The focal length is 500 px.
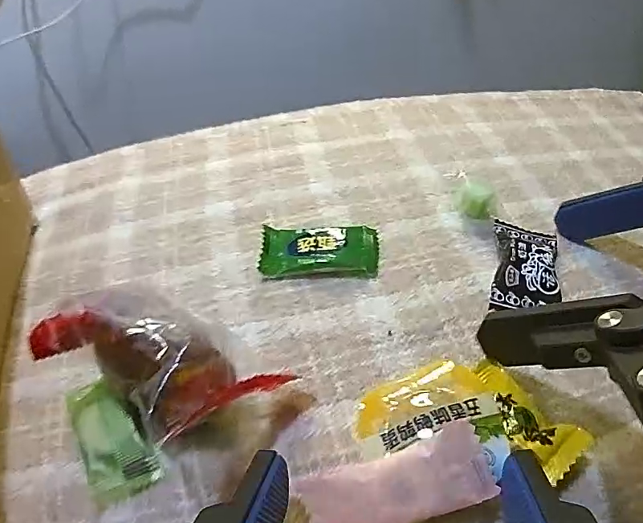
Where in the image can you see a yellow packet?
(445, 403)

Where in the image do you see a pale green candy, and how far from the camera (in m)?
(474,198), 0.211 m

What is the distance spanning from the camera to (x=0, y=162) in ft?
0.635

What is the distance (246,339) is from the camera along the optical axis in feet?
0.559

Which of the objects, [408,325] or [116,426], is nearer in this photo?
[116,426]

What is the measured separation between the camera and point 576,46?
0.733 meters

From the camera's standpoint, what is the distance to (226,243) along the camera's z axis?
0.681 feet

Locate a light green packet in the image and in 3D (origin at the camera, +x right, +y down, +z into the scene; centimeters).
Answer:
(111, 444), at (-6.8, 5.4, 13.8)

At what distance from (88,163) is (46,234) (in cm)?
6.2

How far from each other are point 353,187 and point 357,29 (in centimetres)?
52.8

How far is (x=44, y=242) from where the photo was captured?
0.221 metres

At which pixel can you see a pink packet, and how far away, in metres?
[404, 505], 0.111 metres

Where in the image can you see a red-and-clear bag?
[164,370]

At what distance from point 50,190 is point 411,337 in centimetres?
21.9

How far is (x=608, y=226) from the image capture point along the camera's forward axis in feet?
0.602

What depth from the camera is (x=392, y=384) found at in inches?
5.53

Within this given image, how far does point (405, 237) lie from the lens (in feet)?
0.670

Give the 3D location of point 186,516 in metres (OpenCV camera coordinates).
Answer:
(-0.041, 0.071, 0.124)

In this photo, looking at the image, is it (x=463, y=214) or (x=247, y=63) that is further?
(x=247, y=63)

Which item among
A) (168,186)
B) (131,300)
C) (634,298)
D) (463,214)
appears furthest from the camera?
(168,186)

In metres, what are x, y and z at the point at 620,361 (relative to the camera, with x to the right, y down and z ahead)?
(0.067, 0.021, 0.095)

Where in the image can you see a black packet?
(524, 274)

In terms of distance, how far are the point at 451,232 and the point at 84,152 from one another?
656 mm
